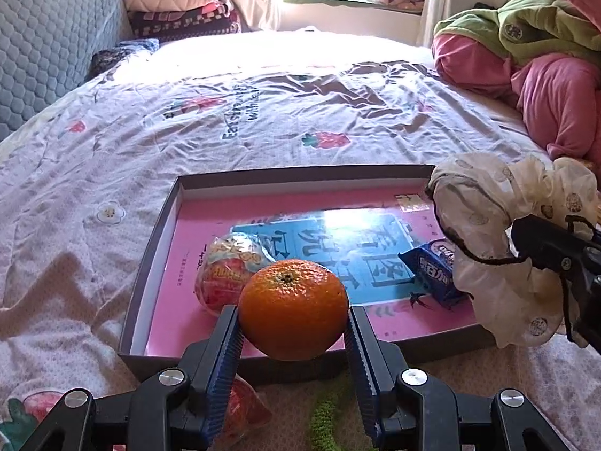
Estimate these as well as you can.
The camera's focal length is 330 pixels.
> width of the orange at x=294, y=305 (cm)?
3.6
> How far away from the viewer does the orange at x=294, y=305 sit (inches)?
4.0
